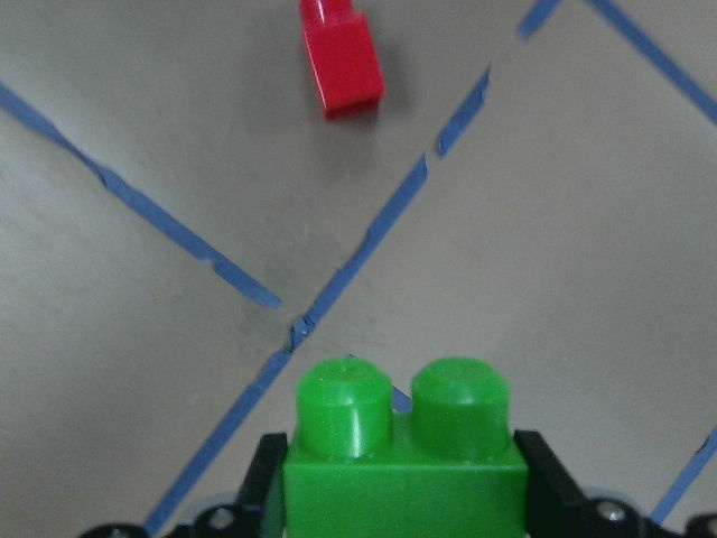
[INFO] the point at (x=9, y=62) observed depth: 26.2 cm
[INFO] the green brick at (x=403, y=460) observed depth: 13.5 cm
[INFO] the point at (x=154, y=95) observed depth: 26.9 cm
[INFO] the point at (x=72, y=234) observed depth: 27.2 cm
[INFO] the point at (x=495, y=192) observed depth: 28.8 cm
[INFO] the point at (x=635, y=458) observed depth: 30.8 cm
